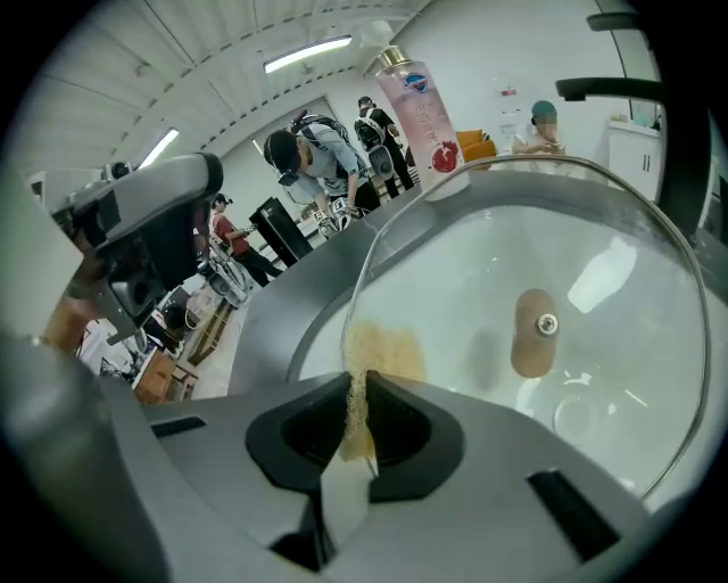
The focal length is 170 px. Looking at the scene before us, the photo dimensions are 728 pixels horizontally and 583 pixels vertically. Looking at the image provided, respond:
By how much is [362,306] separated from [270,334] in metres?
0.119

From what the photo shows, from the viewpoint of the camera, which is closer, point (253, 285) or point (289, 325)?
point (289, 325)

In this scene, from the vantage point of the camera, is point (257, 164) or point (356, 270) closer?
point (356, 270)

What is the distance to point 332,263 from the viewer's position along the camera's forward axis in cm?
23.3

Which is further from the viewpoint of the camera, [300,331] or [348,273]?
[348,273]

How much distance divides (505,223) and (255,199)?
4.372 metres

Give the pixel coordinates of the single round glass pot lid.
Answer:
(603, 240)

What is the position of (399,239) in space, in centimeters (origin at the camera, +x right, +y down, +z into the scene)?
(4.2, -5.7, 19.3)

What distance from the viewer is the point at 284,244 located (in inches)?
86.26

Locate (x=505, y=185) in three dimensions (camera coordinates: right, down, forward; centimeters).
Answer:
(19.5, -14.2, 17.4)

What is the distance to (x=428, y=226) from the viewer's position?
188 mm

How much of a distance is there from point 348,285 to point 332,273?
0.141ft

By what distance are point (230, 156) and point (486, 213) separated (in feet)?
15.036

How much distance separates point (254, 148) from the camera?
2605 millimetres

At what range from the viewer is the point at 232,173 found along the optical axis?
2691mm

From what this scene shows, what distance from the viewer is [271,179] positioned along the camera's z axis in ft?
10.085

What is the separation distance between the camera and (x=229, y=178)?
2.708 metres

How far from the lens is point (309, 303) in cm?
18.9
